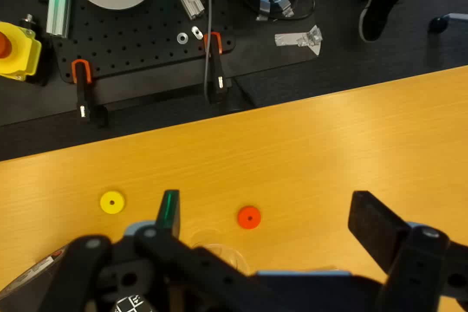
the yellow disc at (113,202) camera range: 499 mm.
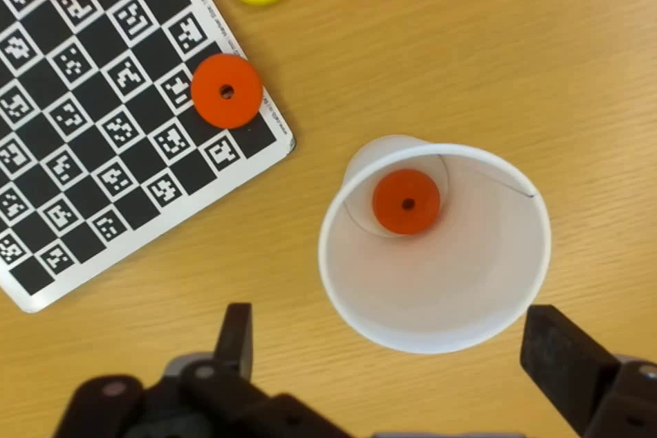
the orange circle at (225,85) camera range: 262 mm.
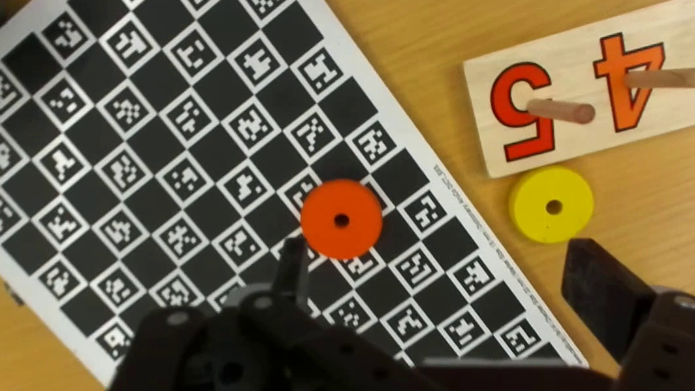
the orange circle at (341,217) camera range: 220 mm.
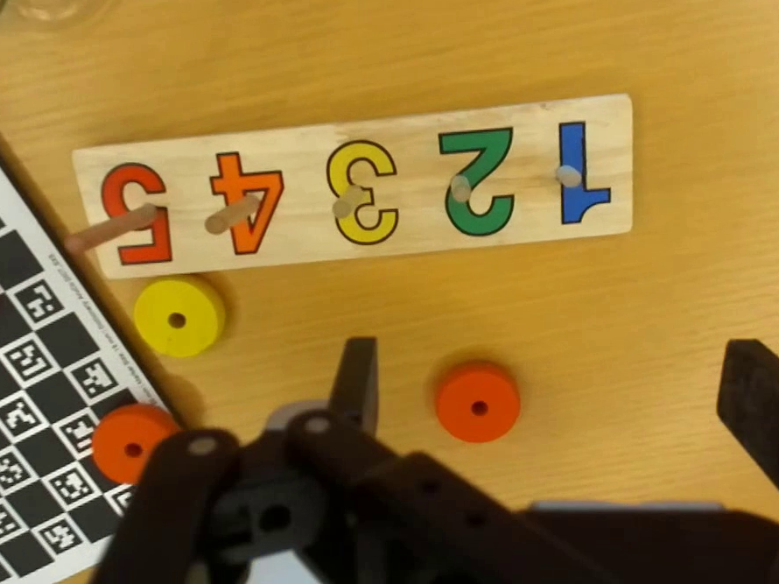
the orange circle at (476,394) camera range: 277 mm.
